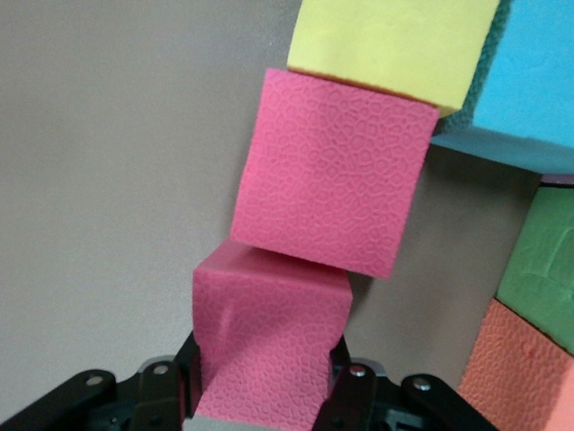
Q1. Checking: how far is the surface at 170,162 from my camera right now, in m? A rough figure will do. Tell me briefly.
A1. About 0.18 m from the camera.

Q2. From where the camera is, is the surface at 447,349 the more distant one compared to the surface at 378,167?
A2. Yes.

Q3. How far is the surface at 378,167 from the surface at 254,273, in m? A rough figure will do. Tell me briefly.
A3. About 0.06 m.

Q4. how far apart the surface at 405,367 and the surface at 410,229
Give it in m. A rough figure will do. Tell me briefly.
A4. Somewhere around 0.08 m.

